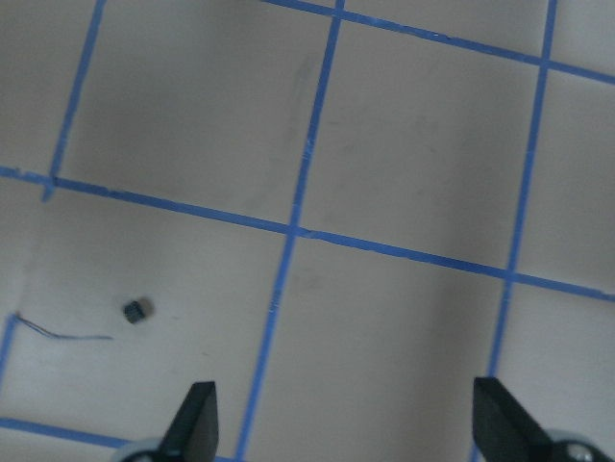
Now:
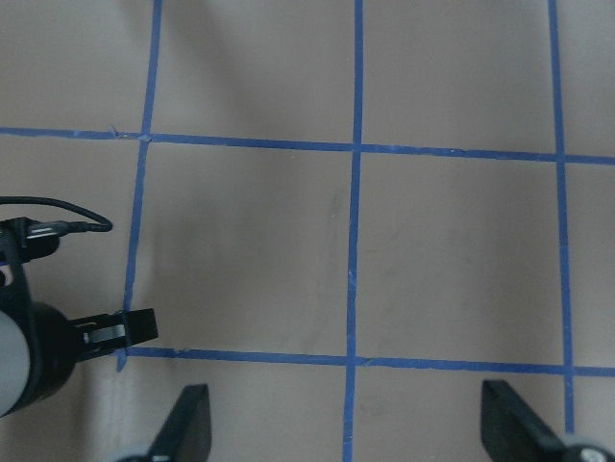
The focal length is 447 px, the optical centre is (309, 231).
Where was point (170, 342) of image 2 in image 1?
[104, 180]
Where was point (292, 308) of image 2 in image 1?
[240, 166]
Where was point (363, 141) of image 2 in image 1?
[346, 8]
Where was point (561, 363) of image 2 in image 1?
[504, 267]
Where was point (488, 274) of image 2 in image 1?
[448, 167]
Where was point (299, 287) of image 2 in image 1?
[251, 146]
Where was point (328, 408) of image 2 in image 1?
[260, 273]
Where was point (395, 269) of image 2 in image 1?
[354, 145]
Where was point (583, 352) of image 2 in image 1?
[529, 261]
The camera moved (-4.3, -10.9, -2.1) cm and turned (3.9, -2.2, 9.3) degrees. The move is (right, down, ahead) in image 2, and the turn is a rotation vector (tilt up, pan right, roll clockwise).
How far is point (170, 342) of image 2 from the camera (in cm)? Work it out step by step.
Same point in image 1: (104, 180)
Lens distortion: small
Corrected for the turn = (104, 180) rotated by (-3.9, 2.2, -9.3) degrees = (122, 243)
Parallax in y = 243 - 342 = -99 px
Pixels from centre = 243 - 231 = 12 px
Depth = (focal length · move down - pixels from centre · move ahead) / parallax = (447 · (-10.9) - 12 · (-2.1)) / (-99) = (-4872.3 - (-25.2)) / (-99) = -4847.1 / (-99) = 49.0 cm
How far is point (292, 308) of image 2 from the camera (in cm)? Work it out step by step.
Same point in image 1: (240, 166)
Lens distortion: small
Corrected for the turn = (240, 166) rotated by (-3.9, 2.2, -9.3) degrees = (251, 207)
Parallax in y = 207 - 308 = -101 px
Pixels from centre = 207 - 231 = -24 px
Depth = (focal length · move down - pixels from centre · move ahead) / parallax = (447 · (-10.9) - (-24) · (-2.1)) / (-101) = (-4872.3 - 50.4) / (-101) = -4922.7 / (-101) = 48.7 cm
